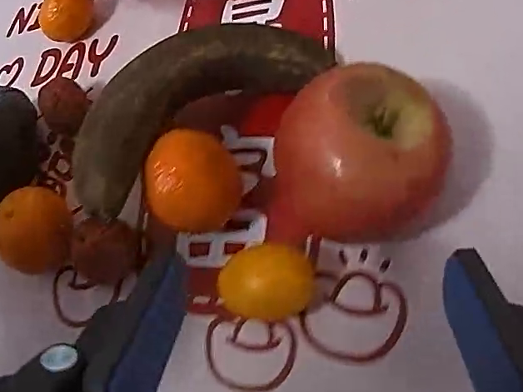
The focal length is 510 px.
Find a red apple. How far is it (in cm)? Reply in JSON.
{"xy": [361, 139], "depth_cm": 16.4}
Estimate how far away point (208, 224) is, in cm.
20.1
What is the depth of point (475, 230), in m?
0.193
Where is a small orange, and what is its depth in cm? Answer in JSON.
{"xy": [190, 181], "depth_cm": 19.3}
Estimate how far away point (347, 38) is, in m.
0.259
